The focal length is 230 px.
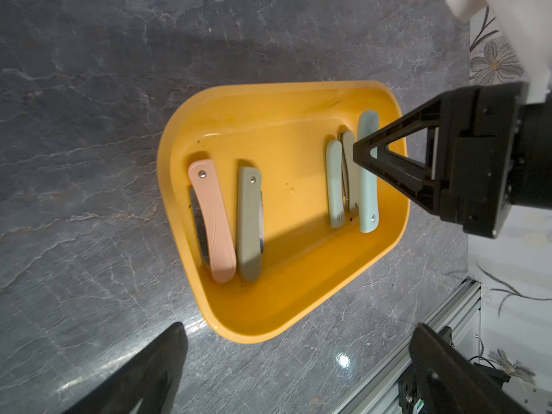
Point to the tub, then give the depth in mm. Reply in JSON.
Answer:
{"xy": [263, 322], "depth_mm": 176}

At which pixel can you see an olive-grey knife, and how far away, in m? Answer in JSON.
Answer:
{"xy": [249, 225], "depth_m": 0.215}

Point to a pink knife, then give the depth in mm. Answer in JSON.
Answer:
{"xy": [212, 222], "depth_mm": 197}

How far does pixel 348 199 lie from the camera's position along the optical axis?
0.951 feet

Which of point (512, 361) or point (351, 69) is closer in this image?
point (351, 69)

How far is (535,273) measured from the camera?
49.2 centimetres

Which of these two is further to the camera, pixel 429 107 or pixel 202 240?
pixel 202 240

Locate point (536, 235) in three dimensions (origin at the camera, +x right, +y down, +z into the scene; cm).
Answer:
(59.1, 6.0, 47.7)

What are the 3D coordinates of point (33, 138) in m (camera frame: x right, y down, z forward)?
(-0.144, -0.039, 0.151)

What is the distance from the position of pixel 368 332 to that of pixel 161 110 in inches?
14.73

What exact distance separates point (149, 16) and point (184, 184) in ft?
0.38

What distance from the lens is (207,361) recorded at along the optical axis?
21.6 centimetres

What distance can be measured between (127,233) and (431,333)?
0.631 feet

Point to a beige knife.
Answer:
(351, 168)

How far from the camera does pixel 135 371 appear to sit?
0.07m

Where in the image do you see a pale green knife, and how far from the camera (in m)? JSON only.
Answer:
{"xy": [334, 185], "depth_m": 0.270}

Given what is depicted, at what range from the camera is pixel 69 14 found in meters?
0.15

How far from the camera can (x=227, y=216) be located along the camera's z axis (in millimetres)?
213

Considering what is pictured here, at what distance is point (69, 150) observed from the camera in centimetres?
16.0

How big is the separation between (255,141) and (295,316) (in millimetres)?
149

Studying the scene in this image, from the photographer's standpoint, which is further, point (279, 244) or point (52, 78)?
point (279, 244)

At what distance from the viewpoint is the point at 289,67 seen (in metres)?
0.24
